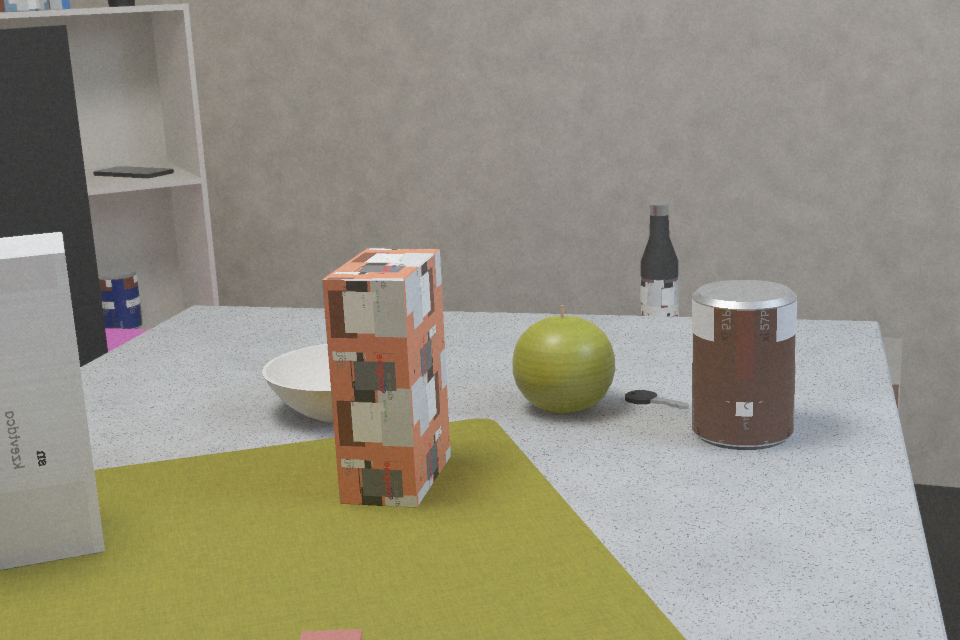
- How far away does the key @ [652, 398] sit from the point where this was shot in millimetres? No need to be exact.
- 987 mm
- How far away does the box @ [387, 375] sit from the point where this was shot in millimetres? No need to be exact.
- 786 mm
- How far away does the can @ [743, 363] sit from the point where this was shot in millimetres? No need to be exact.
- 860 mm
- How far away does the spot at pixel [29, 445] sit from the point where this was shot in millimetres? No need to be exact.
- 732 mm
